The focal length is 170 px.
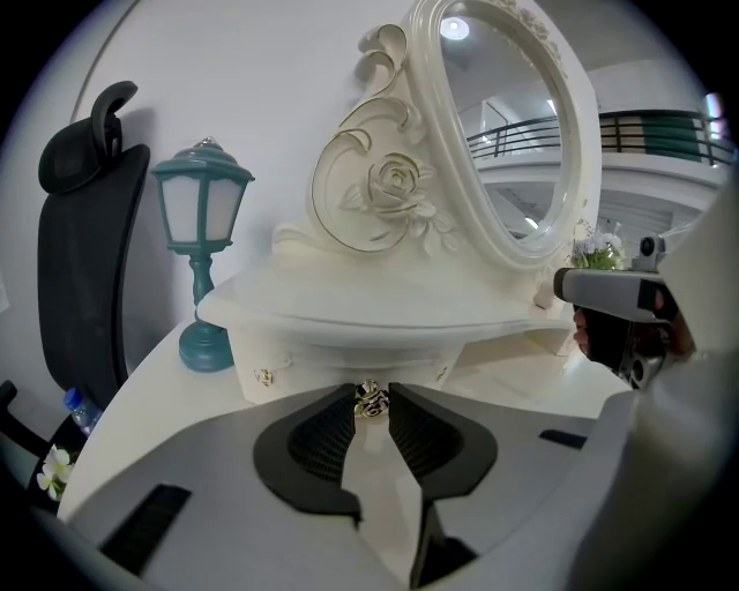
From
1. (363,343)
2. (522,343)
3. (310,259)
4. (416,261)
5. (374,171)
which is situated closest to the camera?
(363,343)

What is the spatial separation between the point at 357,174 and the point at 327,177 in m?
0.031

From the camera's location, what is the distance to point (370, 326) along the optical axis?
84 mm

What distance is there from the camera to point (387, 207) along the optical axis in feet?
0.567

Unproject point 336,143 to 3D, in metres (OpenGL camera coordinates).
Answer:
(-0.034, 0.154, -0.141)

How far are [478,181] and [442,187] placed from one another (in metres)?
0.052

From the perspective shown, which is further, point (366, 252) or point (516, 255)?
point (516, 255)

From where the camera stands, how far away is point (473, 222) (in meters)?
0.206

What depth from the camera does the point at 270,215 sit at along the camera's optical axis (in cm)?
19.3

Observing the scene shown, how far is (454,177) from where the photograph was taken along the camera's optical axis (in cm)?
17.4

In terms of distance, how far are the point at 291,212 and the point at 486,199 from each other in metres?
0.259

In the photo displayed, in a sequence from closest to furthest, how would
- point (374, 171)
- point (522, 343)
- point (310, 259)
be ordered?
1. point (374, 171)
2. point (310, 259)
3. point (522, 343)

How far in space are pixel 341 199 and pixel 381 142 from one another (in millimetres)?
80

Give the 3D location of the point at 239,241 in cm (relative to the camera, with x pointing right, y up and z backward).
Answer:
(-17.3, 7.1, -19.4)

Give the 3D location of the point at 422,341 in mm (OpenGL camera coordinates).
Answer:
(34, -30, -107)

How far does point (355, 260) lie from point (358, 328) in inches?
5.13

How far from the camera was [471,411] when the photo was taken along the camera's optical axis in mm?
61

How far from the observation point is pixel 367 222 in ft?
0.604

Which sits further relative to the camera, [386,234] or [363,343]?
[386,234]

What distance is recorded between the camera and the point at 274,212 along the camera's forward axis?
0.193m

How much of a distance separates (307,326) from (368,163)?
0.177m

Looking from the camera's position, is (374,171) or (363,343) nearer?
(363,343)

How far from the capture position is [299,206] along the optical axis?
191 mm
